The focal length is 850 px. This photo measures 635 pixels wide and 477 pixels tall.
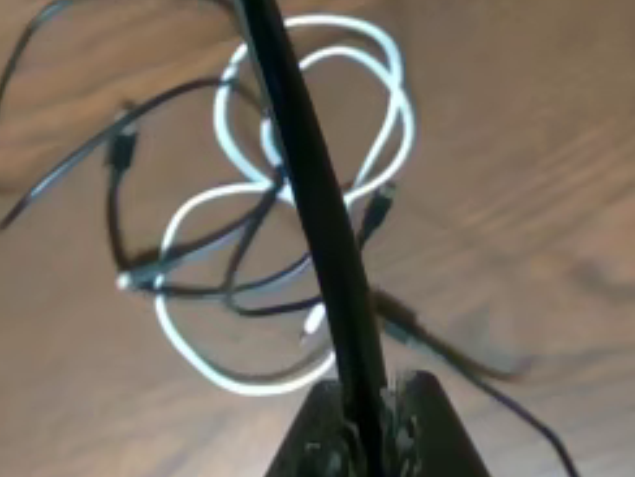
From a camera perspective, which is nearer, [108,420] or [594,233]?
[594,233]

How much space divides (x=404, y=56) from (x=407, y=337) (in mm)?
156

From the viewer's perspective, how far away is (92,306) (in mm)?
498

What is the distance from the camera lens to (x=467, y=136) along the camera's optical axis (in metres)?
0.46

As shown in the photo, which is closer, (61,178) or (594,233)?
(594,233)

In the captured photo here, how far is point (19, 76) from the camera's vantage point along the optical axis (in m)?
0.51

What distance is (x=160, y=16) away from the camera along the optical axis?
19.40 inches

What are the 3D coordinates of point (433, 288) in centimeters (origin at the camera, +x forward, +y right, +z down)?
(46.6, 6.4, 2.6)

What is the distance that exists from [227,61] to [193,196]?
0.08m

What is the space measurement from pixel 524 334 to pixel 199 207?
0.19m

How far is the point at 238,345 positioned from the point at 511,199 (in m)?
0.17

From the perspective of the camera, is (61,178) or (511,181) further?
(61,178)

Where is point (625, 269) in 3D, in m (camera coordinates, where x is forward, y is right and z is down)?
(0.449, 0.166, 0.016)

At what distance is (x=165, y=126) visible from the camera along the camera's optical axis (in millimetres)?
492

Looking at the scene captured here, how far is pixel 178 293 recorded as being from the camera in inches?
19.25

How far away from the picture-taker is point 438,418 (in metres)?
0.09

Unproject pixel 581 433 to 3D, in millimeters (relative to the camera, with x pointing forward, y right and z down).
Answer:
(453, 140, 102)

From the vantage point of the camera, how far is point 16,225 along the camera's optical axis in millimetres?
506

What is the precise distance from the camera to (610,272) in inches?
17.72

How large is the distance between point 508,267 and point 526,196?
40 mm

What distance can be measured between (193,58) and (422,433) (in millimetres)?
434
